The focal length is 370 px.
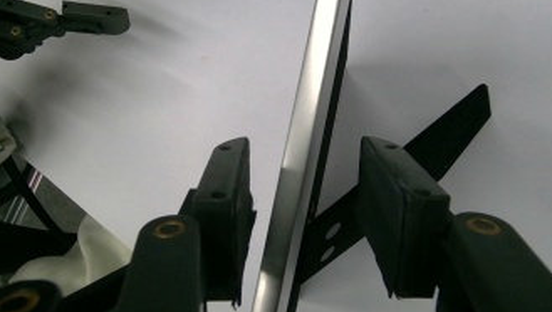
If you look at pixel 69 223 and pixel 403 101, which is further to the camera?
pixel 69 223

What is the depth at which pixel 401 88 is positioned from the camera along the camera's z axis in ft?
0.745

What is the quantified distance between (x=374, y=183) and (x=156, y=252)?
0.171 ft

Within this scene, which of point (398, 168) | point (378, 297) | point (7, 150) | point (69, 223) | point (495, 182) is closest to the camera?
point (398, 168)

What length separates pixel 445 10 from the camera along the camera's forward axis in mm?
221

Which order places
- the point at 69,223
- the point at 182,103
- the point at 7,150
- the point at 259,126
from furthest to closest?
the point at 69,223
the point at 7,150
the point at 182,103
the point at 259,126

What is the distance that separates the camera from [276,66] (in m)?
0.263

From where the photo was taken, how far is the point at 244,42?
0.900 ft

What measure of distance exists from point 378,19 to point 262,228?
0.529 ft

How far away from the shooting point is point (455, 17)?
0.218 m

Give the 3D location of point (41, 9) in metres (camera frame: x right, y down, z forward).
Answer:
(-0.153, -0.096, 0.231)

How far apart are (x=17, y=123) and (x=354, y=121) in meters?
0.339

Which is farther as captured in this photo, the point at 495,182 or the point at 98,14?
the point at 98,14

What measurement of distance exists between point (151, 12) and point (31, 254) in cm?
38.0

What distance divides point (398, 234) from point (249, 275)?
201mm

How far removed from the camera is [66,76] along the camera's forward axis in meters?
0.345

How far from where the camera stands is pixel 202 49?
28.9 cm

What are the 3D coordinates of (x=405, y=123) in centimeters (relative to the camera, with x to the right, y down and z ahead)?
(8.0, -2.0, 22.5)

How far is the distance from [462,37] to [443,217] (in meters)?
0.186

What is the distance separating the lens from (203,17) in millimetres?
291

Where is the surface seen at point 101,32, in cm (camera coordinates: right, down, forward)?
(-12.0, -8.5, 24.6)

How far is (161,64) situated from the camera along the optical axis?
30.3cm

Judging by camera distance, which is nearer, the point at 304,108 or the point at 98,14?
the point at 304,108
